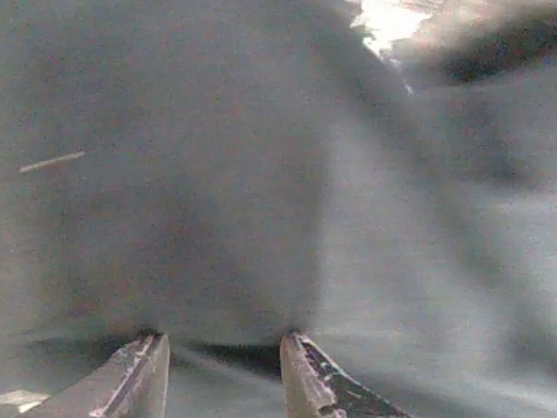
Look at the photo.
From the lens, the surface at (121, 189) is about 14 cm away.
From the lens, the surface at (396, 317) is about 16 cm away.
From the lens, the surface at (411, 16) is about 14 cm away.
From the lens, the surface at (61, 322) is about 15 cm away.
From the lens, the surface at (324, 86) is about 14 cm away.
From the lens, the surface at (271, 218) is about 14 cm away.
